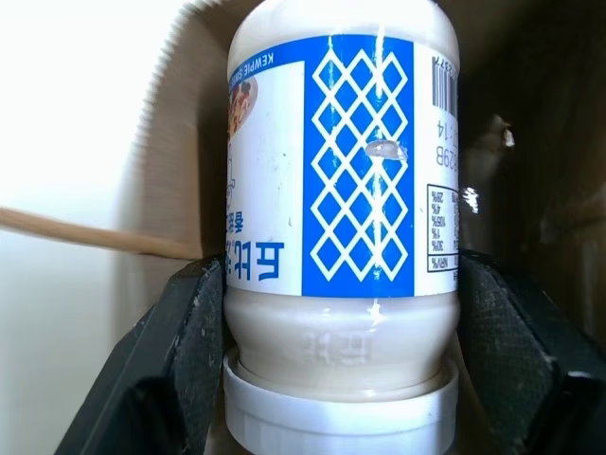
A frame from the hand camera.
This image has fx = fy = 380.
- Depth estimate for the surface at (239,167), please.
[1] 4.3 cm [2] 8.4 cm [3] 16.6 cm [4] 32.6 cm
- 2
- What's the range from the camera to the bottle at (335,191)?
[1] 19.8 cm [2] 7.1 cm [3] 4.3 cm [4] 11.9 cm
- 2
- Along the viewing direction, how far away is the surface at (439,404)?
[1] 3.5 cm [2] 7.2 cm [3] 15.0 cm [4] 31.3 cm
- 2
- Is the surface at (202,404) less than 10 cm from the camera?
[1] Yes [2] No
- 1
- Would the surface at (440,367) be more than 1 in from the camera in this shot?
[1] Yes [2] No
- 1
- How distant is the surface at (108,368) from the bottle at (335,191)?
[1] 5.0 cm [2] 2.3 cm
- 1
